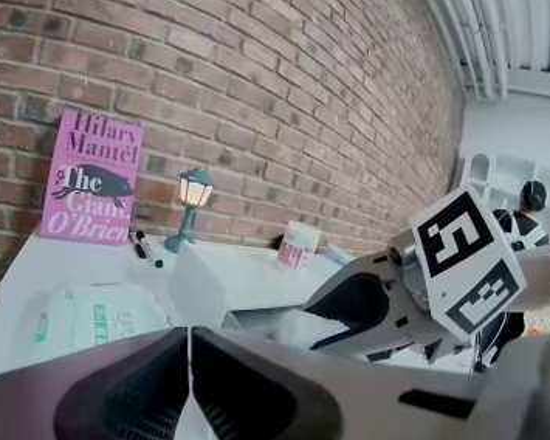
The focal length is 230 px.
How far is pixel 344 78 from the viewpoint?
80.3 centimetres

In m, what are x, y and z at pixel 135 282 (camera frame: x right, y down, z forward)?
(-0.195, 0.095, 0.288)

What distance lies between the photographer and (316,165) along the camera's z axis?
82.1 cm

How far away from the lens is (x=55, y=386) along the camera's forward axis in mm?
36

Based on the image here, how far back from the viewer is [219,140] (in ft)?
1.796

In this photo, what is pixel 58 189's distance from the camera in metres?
0.275

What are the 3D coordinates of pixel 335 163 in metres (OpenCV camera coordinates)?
(0.227, -0.204, 0.890)

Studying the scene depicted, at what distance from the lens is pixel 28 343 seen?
115 mm

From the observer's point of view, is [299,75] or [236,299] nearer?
[236,299]

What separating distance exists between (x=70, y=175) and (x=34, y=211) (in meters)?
0.141

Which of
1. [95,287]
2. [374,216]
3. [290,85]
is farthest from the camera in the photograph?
[374,216]

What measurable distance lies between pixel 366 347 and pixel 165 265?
330mm

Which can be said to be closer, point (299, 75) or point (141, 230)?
point (141, 230)

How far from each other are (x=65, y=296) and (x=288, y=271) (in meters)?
0.298

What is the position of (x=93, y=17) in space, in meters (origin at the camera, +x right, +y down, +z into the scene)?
(-0.310, -0.410, 0.270)

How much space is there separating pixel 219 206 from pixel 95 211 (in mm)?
328

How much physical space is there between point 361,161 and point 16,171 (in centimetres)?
114.6

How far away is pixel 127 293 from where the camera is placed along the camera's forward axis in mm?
199

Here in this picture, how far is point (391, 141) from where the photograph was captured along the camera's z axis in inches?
45.76

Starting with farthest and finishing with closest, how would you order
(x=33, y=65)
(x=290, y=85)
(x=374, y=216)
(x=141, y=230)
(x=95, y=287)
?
1. (x=374, y=216)
2. (x=290, y=85)
3. (x=141, y=230)
4. (x=33, y=65)
5. (x=95, y=287)

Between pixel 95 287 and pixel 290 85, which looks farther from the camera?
pixel 290 85

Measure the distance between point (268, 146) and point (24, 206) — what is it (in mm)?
629

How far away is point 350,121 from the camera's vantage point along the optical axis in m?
0.888
